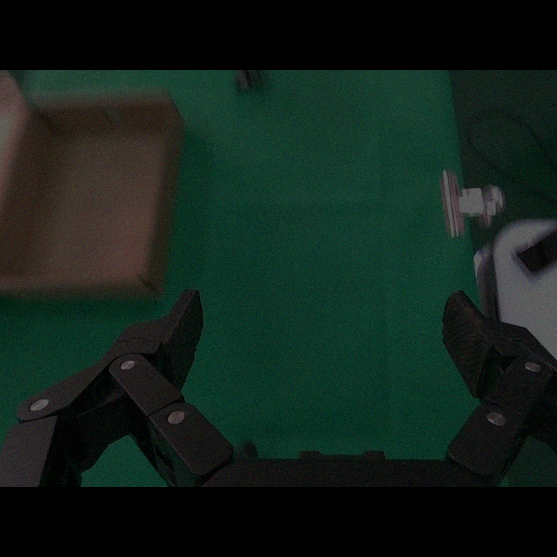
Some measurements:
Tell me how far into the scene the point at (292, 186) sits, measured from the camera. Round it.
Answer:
About 47 cm.
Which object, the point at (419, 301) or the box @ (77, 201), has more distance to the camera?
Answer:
The box @ (77, 201).
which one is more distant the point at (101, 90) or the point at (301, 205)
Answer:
The point at (101, 90).
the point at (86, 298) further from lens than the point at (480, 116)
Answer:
Nope.
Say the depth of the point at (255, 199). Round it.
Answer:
About 46 cm.
